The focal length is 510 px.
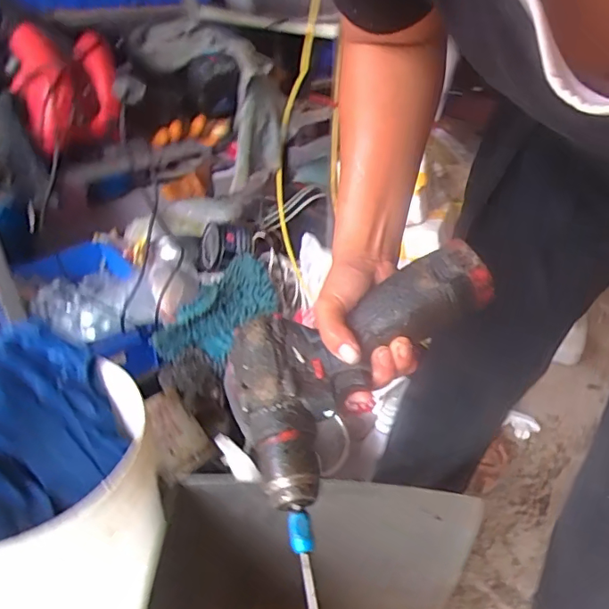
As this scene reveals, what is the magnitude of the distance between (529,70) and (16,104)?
722 millimetres

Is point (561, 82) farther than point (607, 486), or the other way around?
point (607, 486)

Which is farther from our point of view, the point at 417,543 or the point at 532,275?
the point at 417,543

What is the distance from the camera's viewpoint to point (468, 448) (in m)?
0.628

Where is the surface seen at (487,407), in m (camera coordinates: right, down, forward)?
(0.213, 0.119, 0.589)

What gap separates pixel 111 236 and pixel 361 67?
1.065 meters

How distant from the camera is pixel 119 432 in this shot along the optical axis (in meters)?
0.757

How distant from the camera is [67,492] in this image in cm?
68.2

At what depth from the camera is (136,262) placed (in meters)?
1.164

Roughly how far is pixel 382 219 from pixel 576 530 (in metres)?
0.440

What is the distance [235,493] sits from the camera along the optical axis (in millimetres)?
592

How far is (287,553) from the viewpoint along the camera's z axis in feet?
2.159

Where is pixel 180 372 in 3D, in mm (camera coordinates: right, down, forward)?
(-233, 128, 956)

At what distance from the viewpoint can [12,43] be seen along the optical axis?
2.204 ft

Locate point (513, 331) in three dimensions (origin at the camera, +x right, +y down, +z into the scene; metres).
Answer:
(0.227, 0.029, 0.550)

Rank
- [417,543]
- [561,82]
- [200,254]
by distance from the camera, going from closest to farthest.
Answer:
1. [561,82]
2. [417,543]
3. [200,254]

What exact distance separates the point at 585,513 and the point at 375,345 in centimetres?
37.6

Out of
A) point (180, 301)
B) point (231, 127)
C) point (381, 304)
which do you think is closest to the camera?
point (381, 304)

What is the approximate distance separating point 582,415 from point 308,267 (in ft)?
2.286

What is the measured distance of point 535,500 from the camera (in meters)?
0.959

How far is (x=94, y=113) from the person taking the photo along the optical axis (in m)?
0.697

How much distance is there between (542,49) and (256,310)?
851mm

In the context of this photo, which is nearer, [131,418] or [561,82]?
[561,82]
